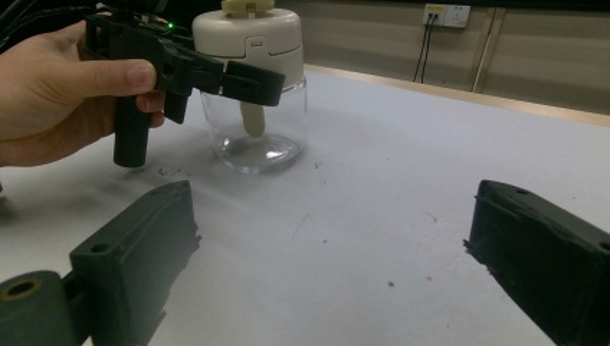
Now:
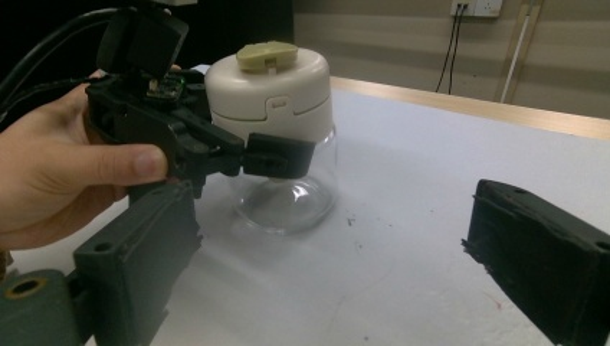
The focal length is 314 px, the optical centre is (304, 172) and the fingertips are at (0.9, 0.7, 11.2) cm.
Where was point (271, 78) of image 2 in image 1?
[250, 21]
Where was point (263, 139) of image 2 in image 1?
[241, 65]
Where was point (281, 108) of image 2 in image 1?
[258, 48]
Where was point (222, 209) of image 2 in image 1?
[203, 155]
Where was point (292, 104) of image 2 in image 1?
[268, 45]
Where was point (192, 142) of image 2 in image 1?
[179, 54]
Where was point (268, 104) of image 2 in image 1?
[247, 42]
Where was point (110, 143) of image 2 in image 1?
[104, 60]
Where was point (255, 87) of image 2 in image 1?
[236, 28]
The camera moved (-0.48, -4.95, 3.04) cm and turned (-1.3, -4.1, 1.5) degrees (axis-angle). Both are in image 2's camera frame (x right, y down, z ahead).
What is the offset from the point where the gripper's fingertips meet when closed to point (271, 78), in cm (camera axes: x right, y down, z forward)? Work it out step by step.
Match in image 1: (250, 21)
Lens distortion: small
Without the rotation = (250, 21) rotated by (1.3, 4.1, -1.5) degrees = (268, 15)
Shift in y = 15 - 78 = -63 px
Pixels from centre = 15 - 172 = -157 px
Depth = (focal length * move down - pixels from centre * move ahead) / shift = (314 * (-4.95) - (-157) * 3.04) / (-63) = (-1554.3 - (-477.28)) / (-63) = -1077.02 / (-63) = 17.1 cm
Right of the camera = (x - centre x) * depth / focal length = (271 - 304) * 17.1 / 314 = -1.8 cm
Down from the camera = (y - centre y) * depth / focal length = (78 - 172) * 17.1 / 314 = -5.1 cm
From the fingertips = (right, down, depth) - fingertips = (-1.8, -5.1, 17.1) - (0.9, 0.7, 11.2) = (-2.7, -5.8, 5.9) cm
Would the fingertips close on that exact spot? no
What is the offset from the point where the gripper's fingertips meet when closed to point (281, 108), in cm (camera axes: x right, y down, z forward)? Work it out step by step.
Match in image 1: (258, 48)
Lens distortion: small
Without the rotation = (258, 48) rotated by (1.3, 4.1, -1.5) degrees = (277, 42)
Shift in y = 42 - 108 = -66 px
Pixels from centre = 42 - 172 = -130 px
Depth = (focal length * move down - pixels from centre * move ahead) / shift = (314 * (-4.95) - (-130) * 3.04) / (-66) = (-1554.3 - (-395.2)) / (-66) = -1159.1 / (-66) = 17.6 cm
Right of the camera = (x - centre x) * depth / focal length = (281 - 304) * 17.6 / 314 = -1.3 cm
Down from the camera = (y - centre y) * depth / focal length = (108 - 172) * 17.6 / 314 = -3.6 cm
From the fingertips = (right, down, depth) - fingertips = (-1.3, -3.6, 17.6) - (0.9, 0.7, 11.2) = (-2.2, -4.3, 6.4) cm
Would the fingertips close on that exact spot? no
